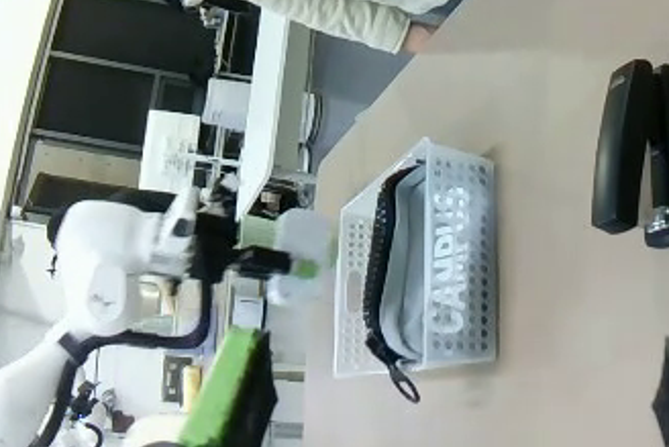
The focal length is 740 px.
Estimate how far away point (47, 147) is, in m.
6.31
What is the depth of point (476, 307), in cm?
64.7
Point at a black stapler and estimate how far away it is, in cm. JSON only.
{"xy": [639, 119], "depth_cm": 44.9}
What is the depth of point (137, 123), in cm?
649.5
